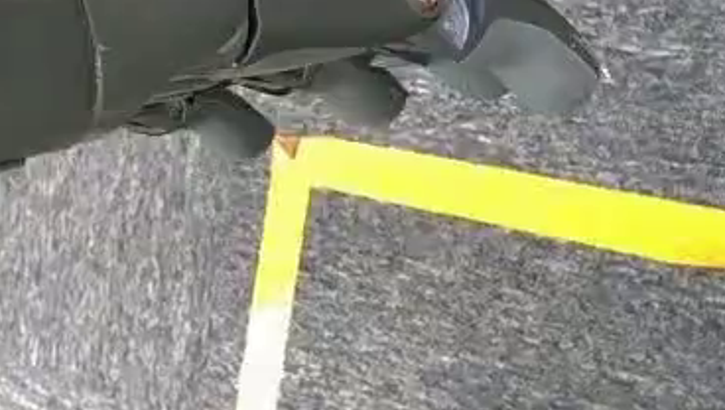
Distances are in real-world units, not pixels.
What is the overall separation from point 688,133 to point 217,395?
1.685 feet

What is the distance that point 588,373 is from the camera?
66.2 centimetres

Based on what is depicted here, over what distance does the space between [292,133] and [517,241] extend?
235 millimetres

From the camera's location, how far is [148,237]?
0.89 m

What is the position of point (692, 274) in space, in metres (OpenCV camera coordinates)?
(0.242, 0.052, 0.623)

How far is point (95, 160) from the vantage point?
930 mm

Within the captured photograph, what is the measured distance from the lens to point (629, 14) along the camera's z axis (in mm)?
642

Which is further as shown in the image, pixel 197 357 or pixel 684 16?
pixel 197 357

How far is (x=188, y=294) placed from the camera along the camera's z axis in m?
0.87

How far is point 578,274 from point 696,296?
0.294 feet

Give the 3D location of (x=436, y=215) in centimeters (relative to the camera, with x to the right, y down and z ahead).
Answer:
(6.2, 1.1, 72.6)

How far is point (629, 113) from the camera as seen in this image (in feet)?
2.11

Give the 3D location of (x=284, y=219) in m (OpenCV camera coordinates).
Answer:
(-0.074, 0.016, 0.805)

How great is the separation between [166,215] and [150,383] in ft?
0.60

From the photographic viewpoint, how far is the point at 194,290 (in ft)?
2.84

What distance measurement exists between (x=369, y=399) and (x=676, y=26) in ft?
1.31

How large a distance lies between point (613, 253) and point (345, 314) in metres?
0.25

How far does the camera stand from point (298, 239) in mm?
797

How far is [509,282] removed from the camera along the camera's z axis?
69.4 centimetres
